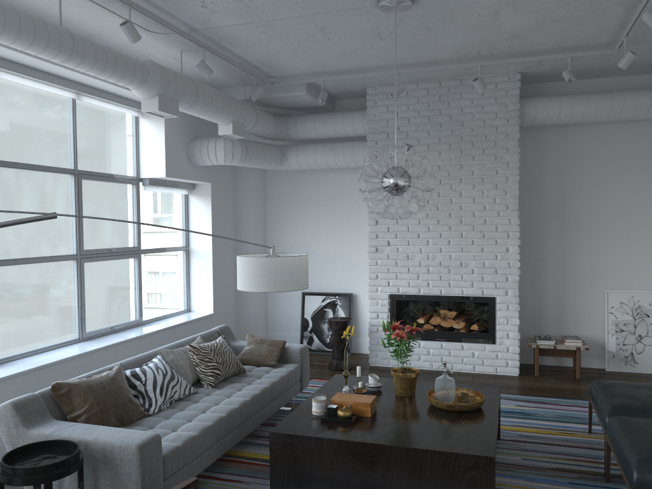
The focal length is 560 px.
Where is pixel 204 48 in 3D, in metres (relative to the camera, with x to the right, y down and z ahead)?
(-1.02, -1.65, 4.73)

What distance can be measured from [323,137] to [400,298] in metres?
2.15

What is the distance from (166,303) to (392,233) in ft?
116

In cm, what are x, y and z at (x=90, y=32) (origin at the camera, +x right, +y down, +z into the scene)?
(-191, -172, 457)

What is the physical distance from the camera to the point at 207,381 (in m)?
4.33

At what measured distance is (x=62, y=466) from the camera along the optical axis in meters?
2.70

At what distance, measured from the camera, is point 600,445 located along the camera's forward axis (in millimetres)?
4123

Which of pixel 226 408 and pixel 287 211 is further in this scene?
pixel 287 211

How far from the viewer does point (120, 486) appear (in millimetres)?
2904

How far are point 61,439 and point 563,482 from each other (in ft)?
9.74

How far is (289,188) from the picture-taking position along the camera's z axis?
7.42m

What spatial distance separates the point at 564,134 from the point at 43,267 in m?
20.5

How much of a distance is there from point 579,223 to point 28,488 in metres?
5.75

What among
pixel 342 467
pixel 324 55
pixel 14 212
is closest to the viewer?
pixel 14 212

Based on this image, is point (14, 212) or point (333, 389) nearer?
point (14, 212)

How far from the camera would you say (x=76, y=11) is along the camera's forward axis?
4123 millimetres

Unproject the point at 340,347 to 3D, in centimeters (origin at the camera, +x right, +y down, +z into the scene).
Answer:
(16, 116, 635)

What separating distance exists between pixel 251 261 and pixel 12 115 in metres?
21.6

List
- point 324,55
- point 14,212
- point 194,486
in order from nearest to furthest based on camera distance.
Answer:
point 14,212, point 194,486, point 324,55

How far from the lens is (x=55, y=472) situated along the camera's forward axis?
8.71 ft

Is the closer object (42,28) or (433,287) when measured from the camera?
(42,28)

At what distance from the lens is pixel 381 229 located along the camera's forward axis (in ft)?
21.1

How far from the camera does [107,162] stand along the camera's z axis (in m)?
25.1
